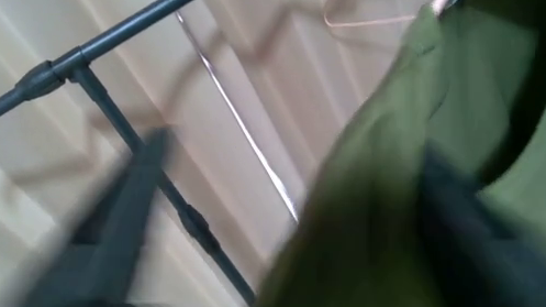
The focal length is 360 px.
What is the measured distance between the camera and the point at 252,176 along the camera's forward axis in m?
0.765

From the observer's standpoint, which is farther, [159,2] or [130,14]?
[130,14]

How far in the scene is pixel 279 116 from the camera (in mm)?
747

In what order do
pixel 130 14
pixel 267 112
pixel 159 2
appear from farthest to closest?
pixel 267 112 > pixel 130 14 > pixel 159 2

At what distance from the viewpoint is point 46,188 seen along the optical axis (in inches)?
24.70

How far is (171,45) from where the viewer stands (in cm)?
60.1

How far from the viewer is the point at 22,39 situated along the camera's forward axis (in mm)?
516

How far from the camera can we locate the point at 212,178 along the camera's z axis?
767 millimetres

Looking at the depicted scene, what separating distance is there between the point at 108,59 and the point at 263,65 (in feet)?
0.932

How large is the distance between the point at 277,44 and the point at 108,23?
30.5 centimetres

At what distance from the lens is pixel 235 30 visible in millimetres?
675

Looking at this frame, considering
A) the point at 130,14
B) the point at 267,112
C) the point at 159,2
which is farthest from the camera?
the point at 267,112

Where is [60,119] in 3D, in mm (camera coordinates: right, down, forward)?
(-374, -60, 612)

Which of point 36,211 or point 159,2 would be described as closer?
point 159,2

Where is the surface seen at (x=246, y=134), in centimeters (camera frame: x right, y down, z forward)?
(-5.4, -3.8, 71.3)

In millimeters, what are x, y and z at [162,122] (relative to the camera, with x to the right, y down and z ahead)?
(-215, -60, 683)

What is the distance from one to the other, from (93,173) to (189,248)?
25.5cm

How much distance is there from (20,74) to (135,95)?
17.9 cm

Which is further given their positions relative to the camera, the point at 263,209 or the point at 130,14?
the point at 263,209

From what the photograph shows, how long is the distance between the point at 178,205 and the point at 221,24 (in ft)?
1.098

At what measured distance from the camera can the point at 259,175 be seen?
2.510 feet

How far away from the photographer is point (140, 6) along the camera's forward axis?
573 millimetres

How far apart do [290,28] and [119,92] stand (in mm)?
338
